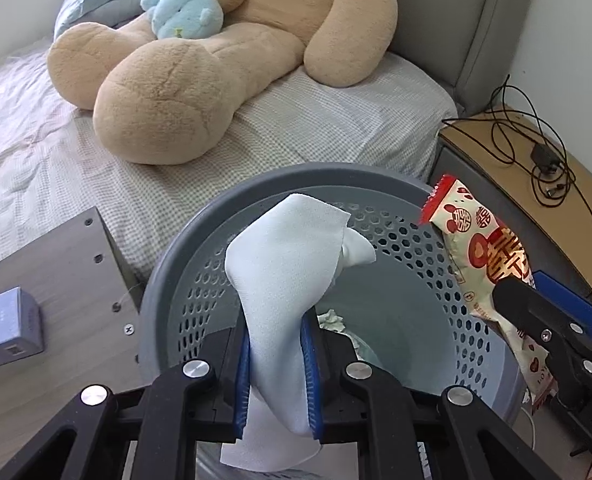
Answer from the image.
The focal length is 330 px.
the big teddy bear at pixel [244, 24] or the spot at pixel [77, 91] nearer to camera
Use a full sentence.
In this photo, of the big teddy bear at pixel [244, 24] and the spot at pixel [77, 91], the one closer to the camera is the spot at pixel [77, 91].
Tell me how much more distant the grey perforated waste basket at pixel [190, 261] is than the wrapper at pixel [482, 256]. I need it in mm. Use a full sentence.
The difference in camera distance, the grey perforated waste basket at pixel [190, 261] minus the wrapper at pixel [482, 256], is 96 mm.
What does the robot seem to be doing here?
Throwing away trash
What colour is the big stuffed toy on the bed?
Beige
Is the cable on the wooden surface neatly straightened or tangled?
The cable is loosely coiled and tangled.
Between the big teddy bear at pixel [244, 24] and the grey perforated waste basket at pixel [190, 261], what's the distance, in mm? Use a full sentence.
The 3D distance between the big teddy bear at pixel [244, 24] and the grey perforated waste basket at pixel [190, 261] comes to 601 mm.
